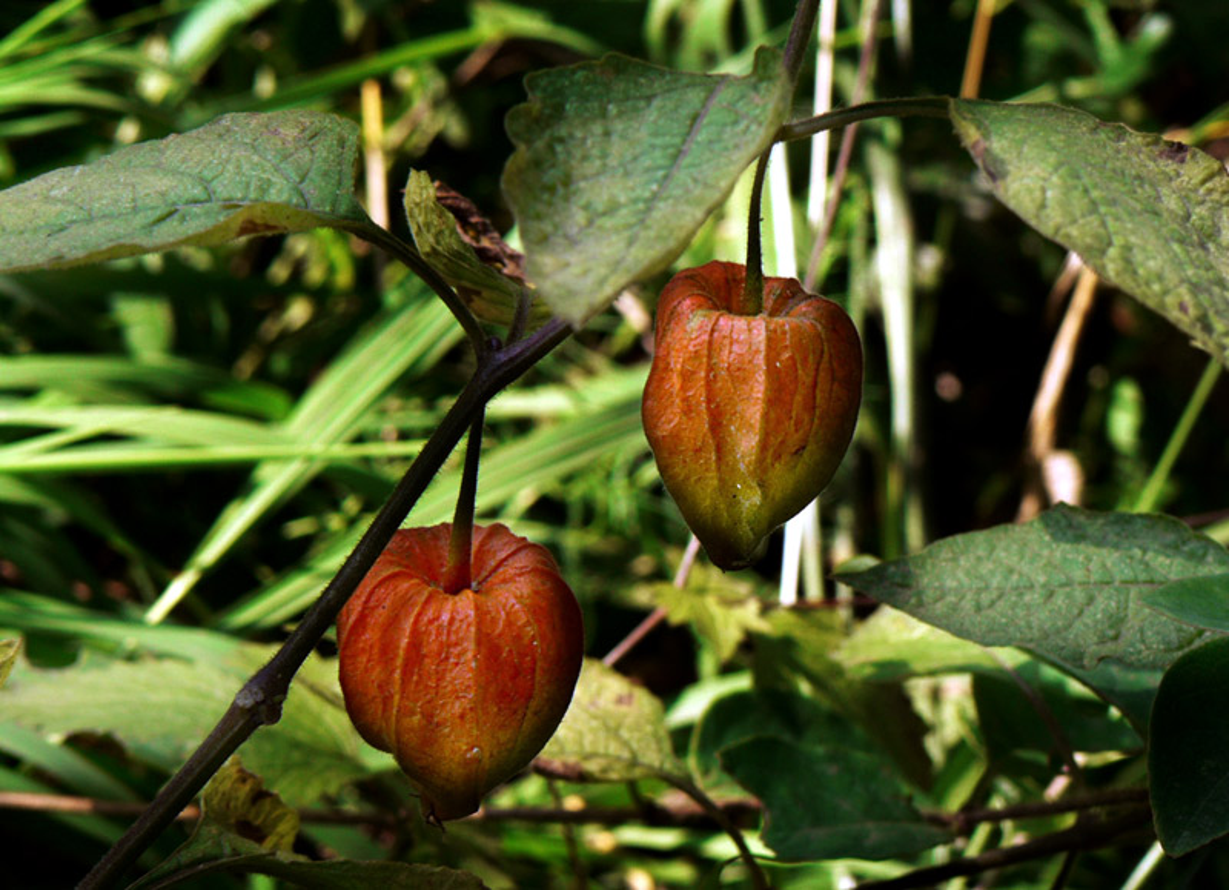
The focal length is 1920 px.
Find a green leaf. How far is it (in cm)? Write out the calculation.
Position in the image: (629, 166)
Edge pixels: (527, 249), (776, 53)
Apparent size = √((776 − 527)² + (249 − 53)²) = 317 px
Physical size ≈ 4.5 cm
Distance from the camera = focal length × physical size ÷ apparent size = 1920 × 4.5 ÷ 317 = 27.3 cm
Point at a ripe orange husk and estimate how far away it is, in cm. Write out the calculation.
Position in the image: (747, 403)
Edge pixels: (738, 566), (744, 268)
Apparent size = √((744 − 738)² + (566 − 268)²) = 298 px
Physical size ≈ 4.7 cm
Distance from the camera = focal length × physical size ÷ apparent size = 1920 × 4.7 ÷ 298 = 30.3 cm
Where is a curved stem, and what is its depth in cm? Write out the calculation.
Position in the image: (464, 517)
Edge pixels: (455, 592), (480, 411)
Apparent size = √((480 − 455)² + (592 − 411)²) = 183 px
Physical size ≈ 3.1 cm
Distance from the camera = focal length × physical size ÷ apparent size = 1920 × 3.1 ÷ 183 = 32.5 cm
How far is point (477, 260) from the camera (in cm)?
34.1
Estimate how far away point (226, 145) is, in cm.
32.2
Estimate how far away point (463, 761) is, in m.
0.306
